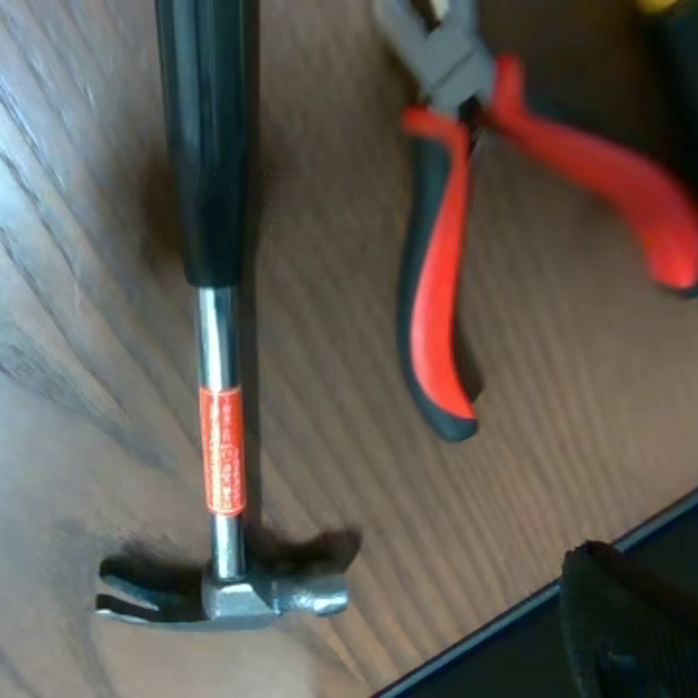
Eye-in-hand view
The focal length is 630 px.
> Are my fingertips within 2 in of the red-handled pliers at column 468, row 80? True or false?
false
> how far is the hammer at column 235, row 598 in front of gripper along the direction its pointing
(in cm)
Approx. 4.9 cm.
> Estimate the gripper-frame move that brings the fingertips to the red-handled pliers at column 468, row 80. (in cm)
It's 3.9 cm right, 6.5 cm up and 6.6 cm forward.
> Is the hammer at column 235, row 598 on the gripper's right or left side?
Hmm, left.
